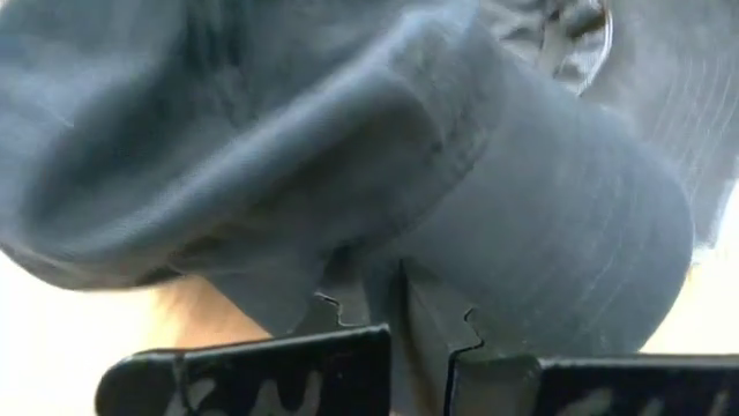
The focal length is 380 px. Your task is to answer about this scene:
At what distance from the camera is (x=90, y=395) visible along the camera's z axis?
13.9 cm

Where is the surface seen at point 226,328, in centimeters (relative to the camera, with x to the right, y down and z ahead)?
(-5.8, 4.7, 14.8)

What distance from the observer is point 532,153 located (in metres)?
0.132

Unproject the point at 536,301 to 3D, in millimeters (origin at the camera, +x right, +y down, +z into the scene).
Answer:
(55, 30, 125)

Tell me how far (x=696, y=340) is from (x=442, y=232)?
0.119 metres

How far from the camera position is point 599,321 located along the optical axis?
128mm

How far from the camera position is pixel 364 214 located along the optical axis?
0.123 m

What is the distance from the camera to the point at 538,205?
0.430 feet

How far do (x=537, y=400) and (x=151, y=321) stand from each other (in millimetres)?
159

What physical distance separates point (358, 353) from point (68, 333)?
161 mm

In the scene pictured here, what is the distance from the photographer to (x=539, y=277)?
127 millimetres

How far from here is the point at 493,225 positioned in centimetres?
12.9

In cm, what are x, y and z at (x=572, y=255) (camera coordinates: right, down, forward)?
(7.0, 1.6, 13.0)

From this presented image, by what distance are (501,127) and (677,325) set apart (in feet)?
0.367

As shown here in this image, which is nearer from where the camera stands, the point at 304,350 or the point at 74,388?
the point at 304,350

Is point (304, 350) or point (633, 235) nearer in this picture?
point (304, 350)

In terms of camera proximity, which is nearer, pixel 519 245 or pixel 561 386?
pixel 561 386

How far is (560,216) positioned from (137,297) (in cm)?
17.1

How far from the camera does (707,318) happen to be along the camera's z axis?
0.501ft

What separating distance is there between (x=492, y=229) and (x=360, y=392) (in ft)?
0.300

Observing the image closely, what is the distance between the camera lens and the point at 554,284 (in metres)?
0.127
